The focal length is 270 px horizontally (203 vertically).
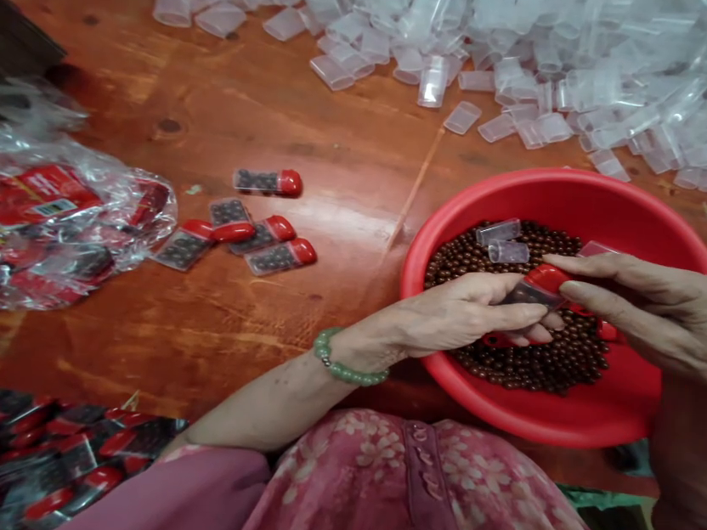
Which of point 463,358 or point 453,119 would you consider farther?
point 453,119

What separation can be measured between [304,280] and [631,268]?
297 millimetres

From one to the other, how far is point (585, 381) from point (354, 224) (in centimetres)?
35.0

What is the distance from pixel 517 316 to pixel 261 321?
0.886ft

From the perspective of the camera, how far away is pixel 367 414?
268 millimetres

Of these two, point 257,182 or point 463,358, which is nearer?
point 463,358

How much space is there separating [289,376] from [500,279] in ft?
0.56

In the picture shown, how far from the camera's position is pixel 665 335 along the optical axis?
4.37 inches

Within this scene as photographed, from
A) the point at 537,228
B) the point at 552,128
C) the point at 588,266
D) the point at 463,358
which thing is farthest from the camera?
the point at 552,128

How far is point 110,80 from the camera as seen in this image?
1.235ft

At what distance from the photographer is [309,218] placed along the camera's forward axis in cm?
35.0

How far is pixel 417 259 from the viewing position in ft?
0.73

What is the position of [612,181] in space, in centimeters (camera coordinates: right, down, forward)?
(25.6, -11.1, 22.7)

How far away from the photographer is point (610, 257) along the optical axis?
0.424 feet

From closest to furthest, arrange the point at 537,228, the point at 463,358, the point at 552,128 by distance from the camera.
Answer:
1. the point at 463,358
2. the point at 537,228
3. the point at 552,128

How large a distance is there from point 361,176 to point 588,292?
0.31 meters

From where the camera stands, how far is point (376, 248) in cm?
34.1

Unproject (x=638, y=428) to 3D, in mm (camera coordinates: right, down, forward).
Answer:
(237, 182, 187)

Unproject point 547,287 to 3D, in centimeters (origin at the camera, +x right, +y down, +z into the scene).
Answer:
(12.3, 1.9, 15.4)

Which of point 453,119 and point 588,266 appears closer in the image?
point 588,266

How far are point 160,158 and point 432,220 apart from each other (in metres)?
0.33

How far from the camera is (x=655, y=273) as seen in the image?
116mm

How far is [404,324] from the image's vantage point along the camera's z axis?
153mm
